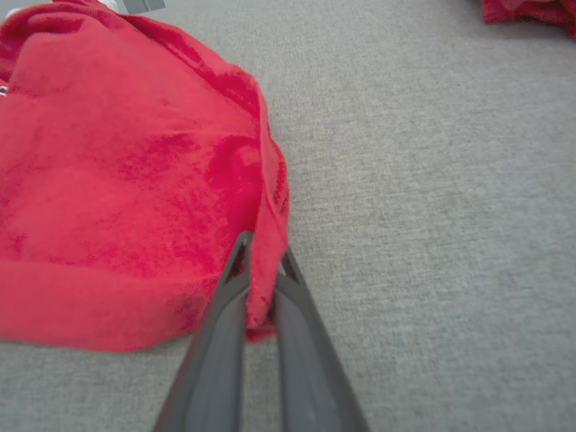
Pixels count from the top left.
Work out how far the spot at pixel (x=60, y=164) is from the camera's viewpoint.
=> about 11.4cm
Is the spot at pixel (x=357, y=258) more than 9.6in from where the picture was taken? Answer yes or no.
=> no
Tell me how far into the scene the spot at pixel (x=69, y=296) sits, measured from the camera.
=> about 9.0cm
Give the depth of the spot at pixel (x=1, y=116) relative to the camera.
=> about 11.7cm
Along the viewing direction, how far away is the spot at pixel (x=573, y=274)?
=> about 10.6cm
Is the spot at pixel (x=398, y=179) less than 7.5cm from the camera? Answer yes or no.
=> no
